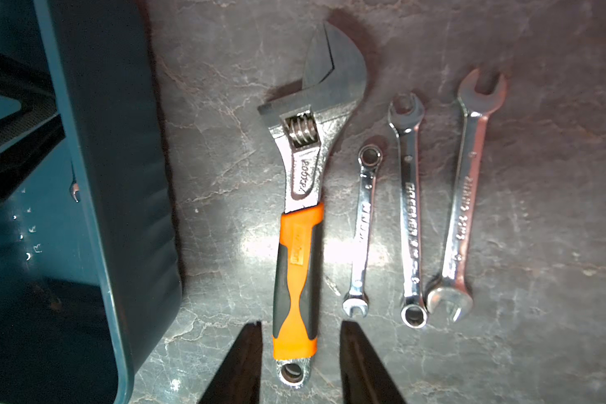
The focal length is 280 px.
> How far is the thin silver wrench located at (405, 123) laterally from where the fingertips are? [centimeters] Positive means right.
5.3
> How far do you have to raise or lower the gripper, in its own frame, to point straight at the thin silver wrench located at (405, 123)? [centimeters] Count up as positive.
5.1
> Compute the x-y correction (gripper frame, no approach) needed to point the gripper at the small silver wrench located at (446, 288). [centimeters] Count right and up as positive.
8.0, -2.7
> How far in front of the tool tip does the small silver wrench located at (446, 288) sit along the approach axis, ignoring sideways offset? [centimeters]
4.9
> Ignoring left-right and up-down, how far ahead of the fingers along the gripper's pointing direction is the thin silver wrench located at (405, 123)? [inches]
2.9
